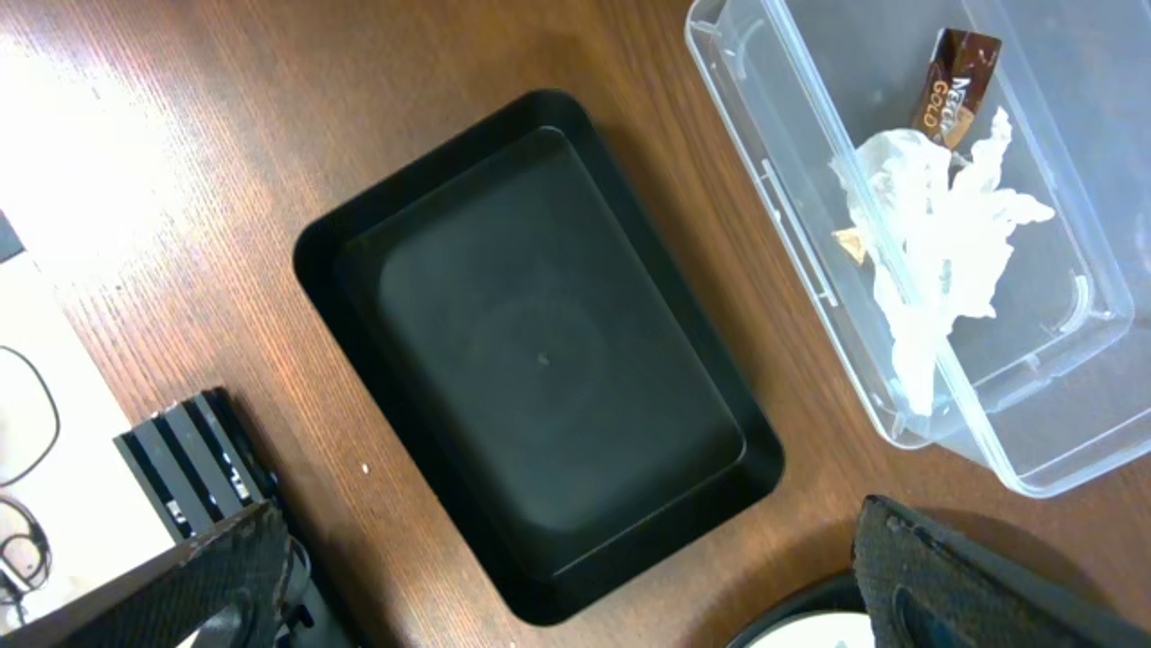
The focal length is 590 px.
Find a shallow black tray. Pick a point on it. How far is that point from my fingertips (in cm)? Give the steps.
Where the fingertips would meet: at (572, 532), depth ≈ 9.5 cm
Shallow black tray: at (490, 276), depth ≈ 36.6 cm
Ahead = object depth - fingertip depth = 36.6 - 9.5 = 27.1 cm
Right of the fingertips ≈ -5.4 cm
Down from the fingertips ≈ -6.5 cm
Straight-line distance = √(ahead² + right² + down²) = √(27.1² + (-5.4)² + (-6.5)²) = 28.4 cm
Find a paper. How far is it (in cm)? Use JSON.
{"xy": [948, 222], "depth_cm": 33.9}
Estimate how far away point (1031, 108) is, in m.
0.376
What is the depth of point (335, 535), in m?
0.370
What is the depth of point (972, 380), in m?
0.387
